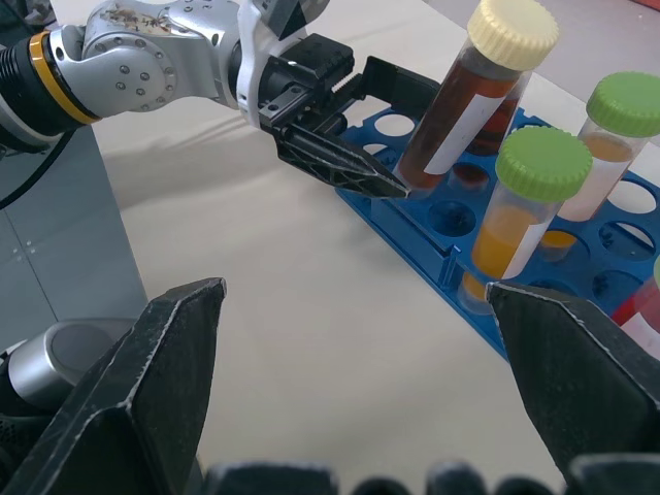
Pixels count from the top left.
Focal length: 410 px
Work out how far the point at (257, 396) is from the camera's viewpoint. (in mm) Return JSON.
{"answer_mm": 229}
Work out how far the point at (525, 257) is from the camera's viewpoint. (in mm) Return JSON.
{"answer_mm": 196}
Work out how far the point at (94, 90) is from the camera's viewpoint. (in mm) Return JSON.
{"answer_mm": 252}
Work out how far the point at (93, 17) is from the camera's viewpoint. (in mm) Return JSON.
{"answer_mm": 249}
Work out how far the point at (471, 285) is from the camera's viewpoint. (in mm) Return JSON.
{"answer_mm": 230}
